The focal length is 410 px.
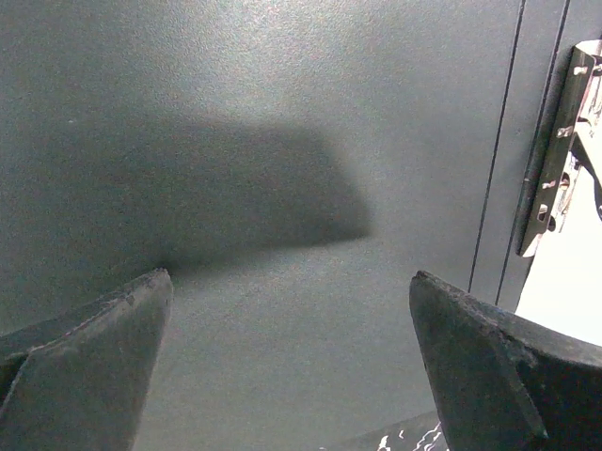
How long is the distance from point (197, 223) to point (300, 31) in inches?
2.82

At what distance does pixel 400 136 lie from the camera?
151mm

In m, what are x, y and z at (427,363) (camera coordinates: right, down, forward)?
(0.041, 0.045, 0.131)

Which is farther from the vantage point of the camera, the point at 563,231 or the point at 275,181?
the point at 563,231

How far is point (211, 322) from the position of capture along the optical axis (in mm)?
166

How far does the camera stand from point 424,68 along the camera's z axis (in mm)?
141

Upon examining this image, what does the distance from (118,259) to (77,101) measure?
0.054 metres

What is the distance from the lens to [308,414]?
0.215m

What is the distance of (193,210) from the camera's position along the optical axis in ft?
0.463

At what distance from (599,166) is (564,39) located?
0.183 feet

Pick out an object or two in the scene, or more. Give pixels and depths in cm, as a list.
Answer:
- folder (215,113): 12.8 cm

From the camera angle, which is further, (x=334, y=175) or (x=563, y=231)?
(x=563, y=231)

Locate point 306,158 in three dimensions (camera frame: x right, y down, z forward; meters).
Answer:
(0.002, -0.024, 0.144)

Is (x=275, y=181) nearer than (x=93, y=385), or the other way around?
(x=93, y=385)

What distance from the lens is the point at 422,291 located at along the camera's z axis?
0.447 ft

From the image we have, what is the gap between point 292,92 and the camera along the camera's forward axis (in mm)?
132

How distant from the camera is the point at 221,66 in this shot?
0.122m

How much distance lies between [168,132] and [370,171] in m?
0.073
